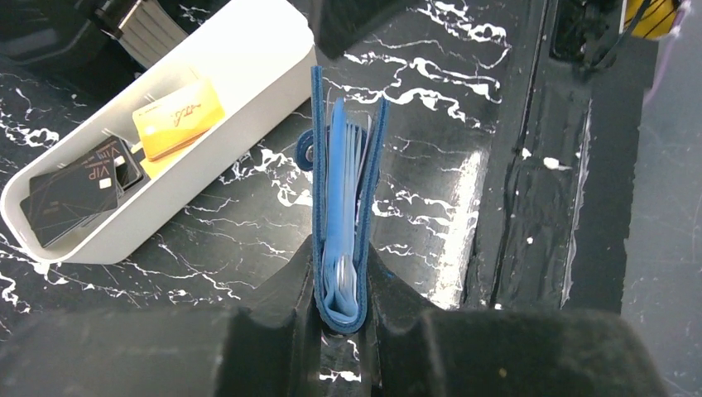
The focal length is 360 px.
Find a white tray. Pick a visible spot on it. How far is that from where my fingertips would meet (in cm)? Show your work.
Where the fingertips would meet: pixel (338, 244), depth ~ 14.9 cm
White tray: pixel (257, 59), depth ~ 42.9 cm
Forward = object depth - fingertip depth = 42.9 - 14.9 = 28.0 cm
Right of the fingertips ~ -10.3 cm
Down from the fingertips ~ -18.8 cm
Straight-line distance = sqrt(forward**2 + right**2 + down**2) = sqrt(28.0**2 + (-10.3)**2 + (-18.8)**2) = 35.3 cm
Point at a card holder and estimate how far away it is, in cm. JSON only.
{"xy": [344, 324], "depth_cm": 8.2}
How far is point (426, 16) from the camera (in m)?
0.440
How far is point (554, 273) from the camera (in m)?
0.366
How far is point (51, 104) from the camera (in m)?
0.443
